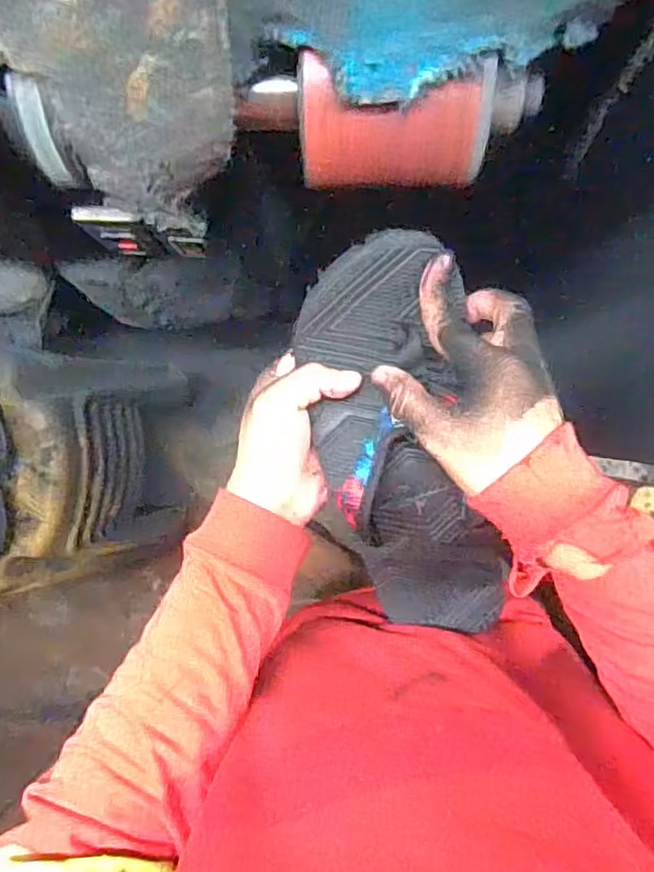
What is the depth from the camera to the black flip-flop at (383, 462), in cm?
38.5
